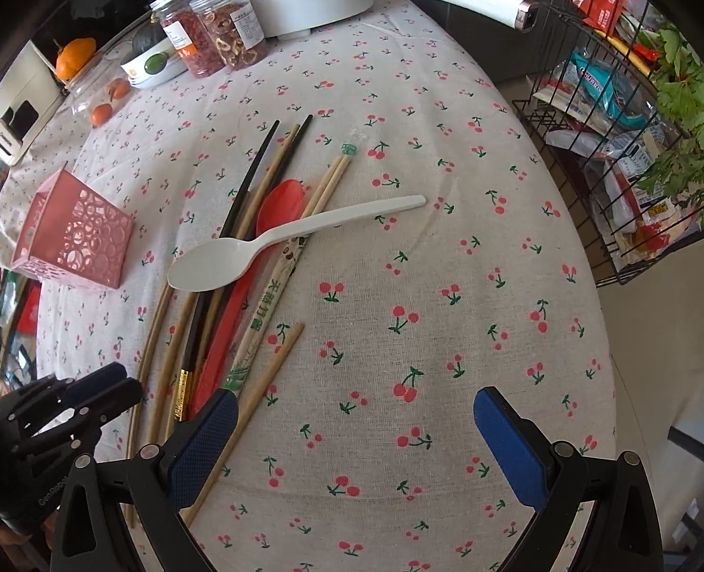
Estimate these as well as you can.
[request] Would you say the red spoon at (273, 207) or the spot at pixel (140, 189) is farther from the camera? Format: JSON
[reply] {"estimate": "spot at pixel (140, 189)"}
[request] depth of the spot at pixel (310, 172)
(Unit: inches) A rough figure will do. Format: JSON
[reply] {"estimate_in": 7}
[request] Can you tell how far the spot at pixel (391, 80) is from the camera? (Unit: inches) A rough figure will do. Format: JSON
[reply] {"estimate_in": 8}
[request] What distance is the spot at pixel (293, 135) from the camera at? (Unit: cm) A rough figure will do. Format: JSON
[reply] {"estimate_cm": 20}
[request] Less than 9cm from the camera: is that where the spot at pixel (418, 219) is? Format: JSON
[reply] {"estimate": false}
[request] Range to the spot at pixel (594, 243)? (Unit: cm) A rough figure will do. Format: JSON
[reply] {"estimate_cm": 27}
